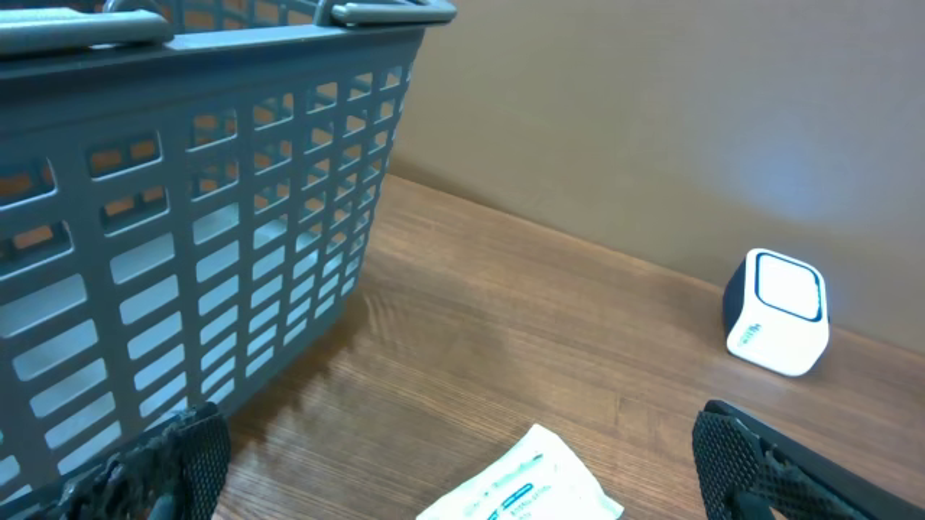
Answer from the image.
What's the lateral misalignment of the basket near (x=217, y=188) relative to the jaws?
a. right by 11.3 cm
b. left by 11.3 cm
Answer: b. left by 11.3 cm
The basket — how far ahead of the fingertips along the approach axis?
a. 21.6 cm
b. 13.6 cm
c. 54.5 cm
d. 34.3 cm
Answer: b. 13.6 cm
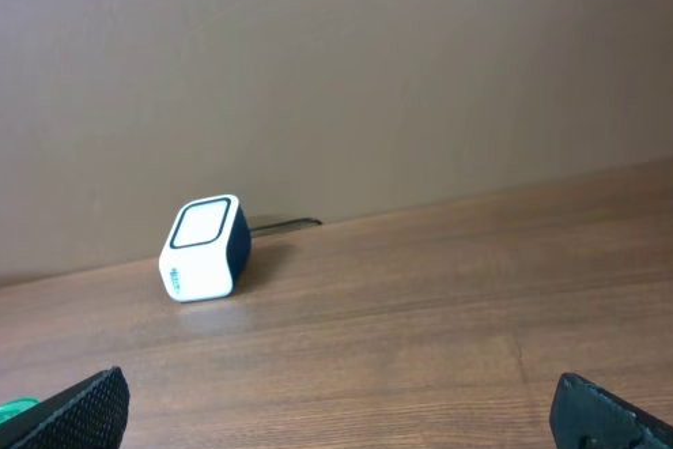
What's the lateral misalignment of the white barcode scanner relative to the jaws?
a. right by 15.8 cm
b. left by 15.8 cm
Answer: b. left by 15.8 cm
The white barcode scanner — how far ahead of the fingertips along the approach axis?
a. 38.2 cm
b. 84.1 cm
c. 17.4 cm
d. 7.9 cm
Answer: a. 38.2 cm
